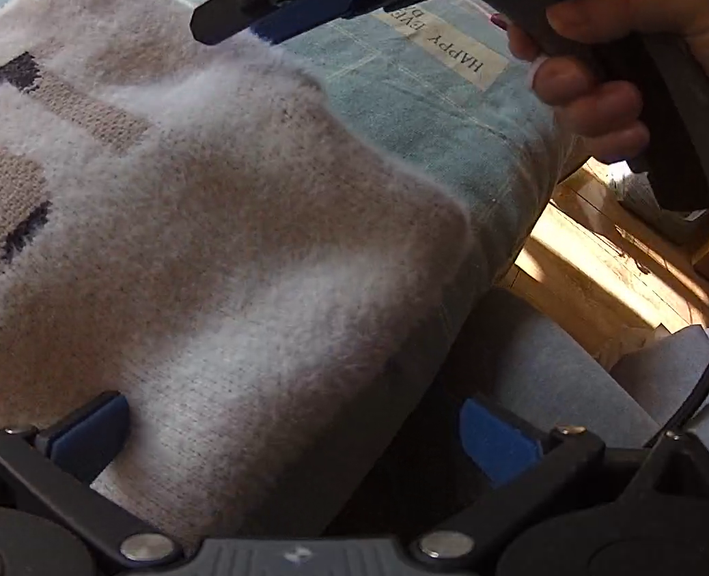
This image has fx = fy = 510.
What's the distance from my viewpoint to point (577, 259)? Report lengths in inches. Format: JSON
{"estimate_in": 45.2}

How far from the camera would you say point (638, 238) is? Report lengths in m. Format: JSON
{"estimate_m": 1.255}

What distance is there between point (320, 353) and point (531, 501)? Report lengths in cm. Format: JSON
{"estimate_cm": 9.9}

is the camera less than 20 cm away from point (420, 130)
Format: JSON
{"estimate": false}

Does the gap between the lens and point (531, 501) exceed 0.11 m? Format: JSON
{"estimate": false}

